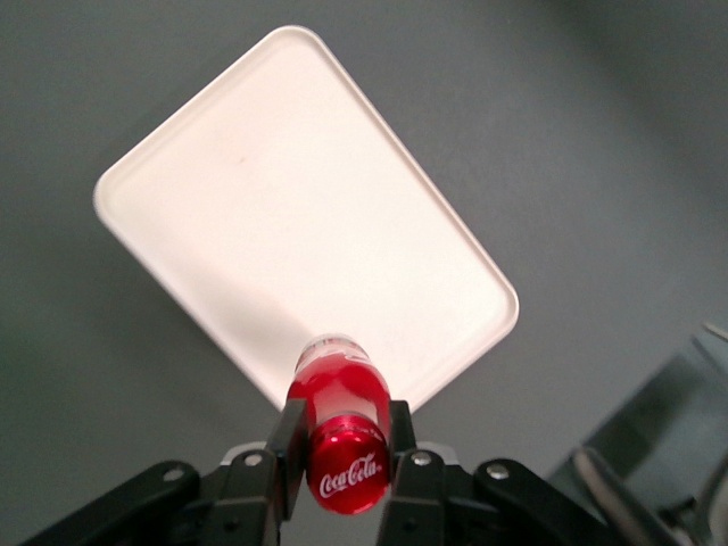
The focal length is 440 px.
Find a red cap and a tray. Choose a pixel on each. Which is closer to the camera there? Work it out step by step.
Red cap: pixel (347, 474), depth ≈ 13.0 cm
Tray: pixel (274, 204), depth ≈ 41.0 cm
Compare the depths: 13.0 < 41.0
Closer: red cap
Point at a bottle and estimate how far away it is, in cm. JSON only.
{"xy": [345, 391], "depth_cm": 16.3}
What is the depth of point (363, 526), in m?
0.454
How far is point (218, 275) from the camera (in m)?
0.412
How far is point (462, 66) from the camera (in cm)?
41.8
